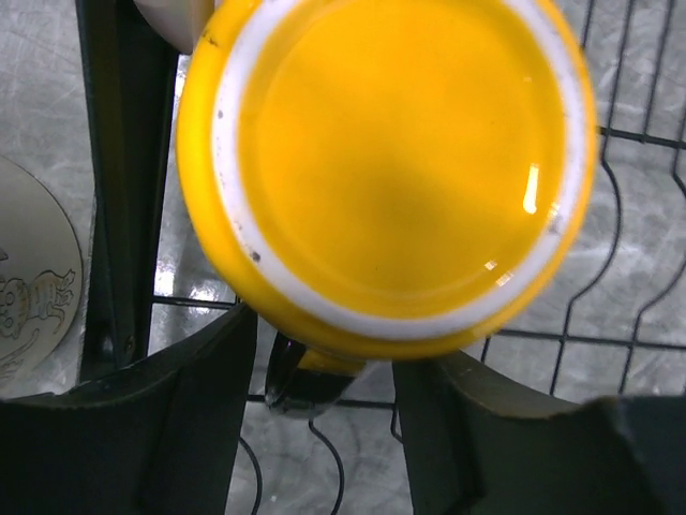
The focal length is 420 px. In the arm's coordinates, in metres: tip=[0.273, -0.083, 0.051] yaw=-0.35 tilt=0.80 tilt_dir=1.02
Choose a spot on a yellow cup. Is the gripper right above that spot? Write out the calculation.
Yellow cup: pixel (397, 161)
Where the gripper would land: (324, 310)
Gap right in the picture ≈ 0.003 m
Gap up in the picture ≈ 0.042 m
Picture right, in the arm's axes = (cos(yaw), sin(yaw)) = (cos(-0.35), sin(-0.35)) = (0.939, -0.343)
Picture up, in the arm's axes = (-sin(yaw), cos(yaw)) = (0.343, 0.939)
Move = gap right * picture right + gap up * picture up = 0.003 * (0.939, -0.343) + 0.042 * (0.343, 0.939) = (0.017, 0.038) m
New position = tip + move = (0.273, -0.083) + (0.017, 0.038) = (0.290, -0.045) m
Distance to move = sqrt(0.017^2 + 0.038^2) = 0.042 m
Lined up (within 0.02 m)? 0.042 >= 0.02, so no
